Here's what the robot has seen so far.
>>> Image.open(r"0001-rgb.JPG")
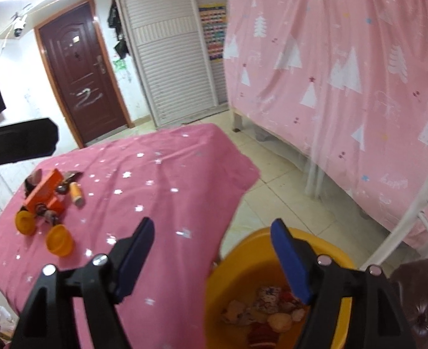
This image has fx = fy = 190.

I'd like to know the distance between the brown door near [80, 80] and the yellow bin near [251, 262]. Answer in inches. 108.9 inches.
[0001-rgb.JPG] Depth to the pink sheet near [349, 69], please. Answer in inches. 24.1 inches.
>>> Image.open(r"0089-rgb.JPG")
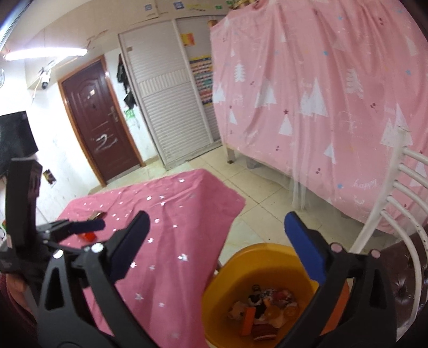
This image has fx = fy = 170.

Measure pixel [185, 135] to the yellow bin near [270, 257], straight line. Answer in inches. 79.9 inches.
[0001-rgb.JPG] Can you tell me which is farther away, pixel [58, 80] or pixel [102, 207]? Pixel [58, 80].
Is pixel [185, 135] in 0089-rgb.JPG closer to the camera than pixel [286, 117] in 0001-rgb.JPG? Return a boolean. False
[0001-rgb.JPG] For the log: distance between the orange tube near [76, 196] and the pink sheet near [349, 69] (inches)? 40.7 inches.
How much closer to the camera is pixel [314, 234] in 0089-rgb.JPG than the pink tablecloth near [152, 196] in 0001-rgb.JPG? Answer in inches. 5.9 inches.
